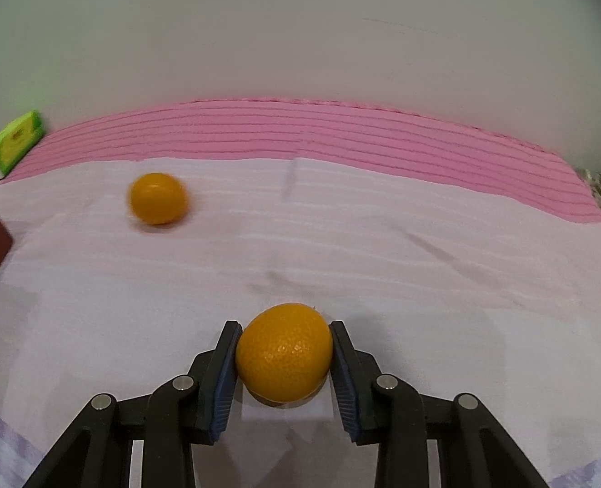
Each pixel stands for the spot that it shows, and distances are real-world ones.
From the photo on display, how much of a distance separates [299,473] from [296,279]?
96 millimetres

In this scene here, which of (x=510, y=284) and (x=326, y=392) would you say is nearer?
(x=326, y=392)

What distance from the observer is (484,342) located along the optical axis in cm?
12.5

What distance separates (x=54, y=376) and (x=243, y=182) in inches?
7.19

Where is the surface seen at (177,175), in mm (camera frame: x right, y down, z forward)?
(-100, -57, 210)

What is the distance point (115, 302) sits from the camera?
13.0 centimetres

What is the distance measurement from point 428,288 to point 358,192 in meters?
0.088

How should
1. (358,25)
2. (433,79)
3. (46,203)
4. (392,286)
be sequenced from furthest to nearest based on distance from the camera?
1. (433,79)
2. (358,25)
3. (46,203)
4. (392,286)

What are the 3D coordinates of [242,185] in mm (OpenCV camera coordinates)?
(-42, -43, 200)

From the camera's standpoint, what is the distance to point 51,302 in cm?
12.3

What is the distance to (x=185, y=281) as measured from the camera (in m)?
0.143

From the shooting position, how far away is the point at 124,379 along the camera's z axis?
10.3cm

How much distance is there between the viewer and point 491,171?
0.824 ft

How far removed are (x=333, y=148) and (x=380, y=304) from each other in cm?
15.8

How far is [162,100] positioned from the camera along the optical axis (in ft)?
1.037

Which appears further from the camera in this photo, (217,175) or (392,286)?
(217,175)

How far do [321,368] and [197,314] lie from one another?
69mm

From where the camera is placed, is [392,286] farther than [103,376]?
Yes

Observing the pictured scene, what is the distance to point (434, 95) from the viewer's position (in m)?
0.300

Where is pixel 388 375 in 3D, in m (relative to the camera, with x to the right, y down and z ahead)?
(0.028, 0.040, 0.077)

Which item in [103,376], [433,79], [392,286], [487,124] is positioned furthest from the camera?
[487,124]

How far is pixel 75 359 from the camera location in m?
0.104

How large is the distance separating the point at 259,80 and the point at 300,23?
0.091m
